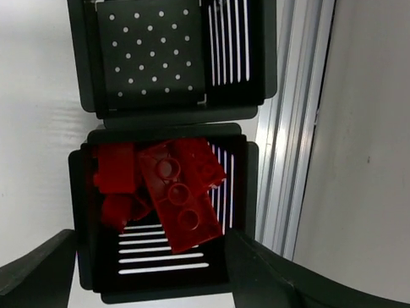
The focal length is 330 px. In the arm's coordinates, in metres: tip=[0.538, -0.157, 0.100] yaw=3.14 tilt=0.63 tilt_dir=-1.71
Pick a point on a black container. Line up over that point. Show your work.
Black container: at (159, 293)
Going straight down, the gripper lands at: (137, 182)
Error right in the image ≈ 0.005 m
Error up in the image ≈ -0.034 m
Image right, in the arm's axes = (cos(yaw), sin(yaw)) = (cos(3.14), sin(3.14)) = (-1.000, 0.002)
Image up, in the arm's axes = (-sin(yaw), cos(yaw)) = (-0.002, -1.000)
Move = error right × image right + error up × image up = 0.005 × (-1.000, 0.002) + (-0.034) × (-0.002, -1.000) = (-0.005, 0.034) m
Goal = tip + move = (0.538, -0.157) + (-0.005, 0.034) = (0.533, -0.123) m
Distance to move = √((-0.005)² + 0.034²) = 0.034 m
Lined up already (within 0.02 m)? 0.034 ≥ 0.02, so no
